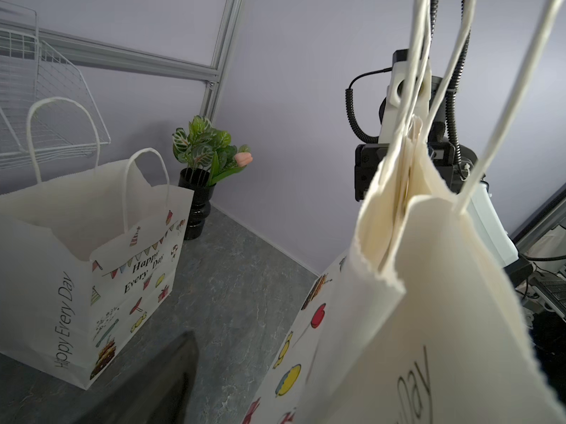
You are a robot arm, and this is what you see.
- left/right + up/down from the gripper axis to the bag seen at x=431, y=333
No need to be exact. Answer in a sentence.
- Lining up the fingers on the bag seen at x=431, y=333 means moving them 0.05 meters right and 0.01 meters up.
